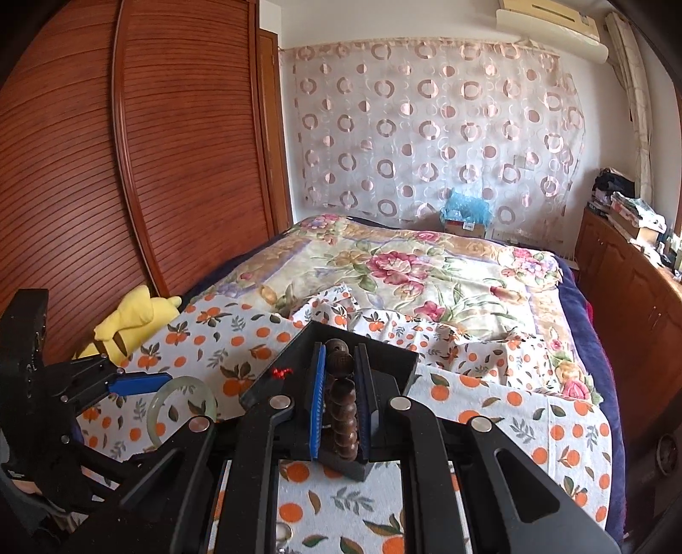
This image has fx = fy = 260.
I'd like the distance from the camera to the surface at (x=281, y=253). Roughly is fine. 112 centimeters from the camera.
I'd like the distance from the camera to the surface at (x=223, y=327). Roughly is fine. 38 centimeters from the camera.
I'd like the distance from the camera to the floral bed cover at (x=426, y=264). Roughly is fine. 108 centimeters from the camera.
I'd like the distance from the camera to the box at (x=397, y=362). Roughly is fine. 26 centimeters from the camera.
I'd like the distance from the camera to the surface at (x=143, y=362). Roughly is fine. 32 centimeters from the camera.
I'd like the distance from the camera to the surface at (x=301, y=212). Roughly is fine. 236 centimeters from the camera.
